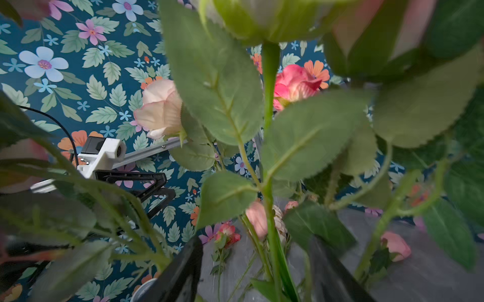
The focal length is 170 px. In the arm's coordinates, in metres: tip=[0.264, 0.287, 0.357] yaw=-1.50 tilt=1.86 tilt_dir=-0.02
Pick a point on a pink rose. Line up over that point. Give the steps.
Pink rose: at (157, 116)
Going straight down, the gripper lands at: (250, 243)
Gap right in the image: about -0.084 m
Gap up in the image: about 0.111 m
Image right, in the arm's axes = (cos(yaw), sin(yaw)) = (cos(-1.50), sin(-1.50)) = (0.071, -0.997)
Image up, in the arm's axes = (-sin(yaw), cos(yaw)) = (0.997, 0.071)
Move = gap right * image right + gap up * image up = -0.084 * (0.071, -0.997) + 0.111 * (0.997, 0.071) = (0.105, 0.092) m
Goal = tip + move = (0.264, 0.287) + (0.105, 0.092) = (0.369, 0.379) m
Length of the move = sqrt(0.105^2 + 0.092^2) = 0.140 m
Lined up before moving (within 0.02 m)? 0.140 >= 0.02, so no
